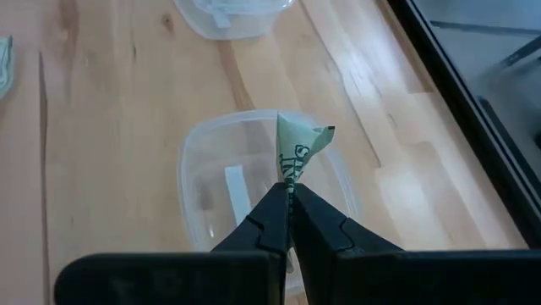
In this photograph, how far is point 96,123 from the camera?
169 mm

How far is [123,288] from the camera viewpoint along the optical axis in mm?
36

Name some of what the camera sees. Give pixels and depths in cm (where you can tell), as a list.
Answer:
- small square bin (254, 181): 18.5 cm
- packet (297, 147)

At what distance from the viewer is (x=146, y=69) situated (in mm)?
196

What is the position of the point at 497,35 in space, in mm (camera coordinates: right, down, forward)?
(1895, -952, 2257)

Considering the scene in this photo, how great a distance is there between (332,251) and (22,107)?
19.1 cm

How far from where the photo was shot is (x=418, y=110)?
0.911ft

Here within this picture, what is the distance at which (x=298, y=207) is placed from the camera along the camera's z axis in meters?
0.089

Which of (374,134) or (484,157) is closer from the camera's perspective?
(374,134)

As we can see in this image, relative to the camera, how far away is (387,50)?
11.94 inches

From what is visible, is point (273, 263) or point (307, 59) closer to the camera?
point (273, 263)

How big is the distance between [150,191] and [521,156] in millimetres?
2198

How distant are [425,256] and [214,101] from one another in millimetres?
186

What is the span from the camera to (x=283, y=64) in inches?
9.55

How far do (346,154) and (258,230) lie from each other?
16.9 centimetres

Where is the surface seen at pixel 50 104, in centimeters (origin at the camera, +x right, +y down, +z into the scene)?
(-13.2, -2.8, 16.4)

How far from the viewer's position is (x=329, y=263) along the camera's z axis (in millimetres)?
63

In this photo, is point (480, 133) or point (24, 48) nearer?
point (24, 48)
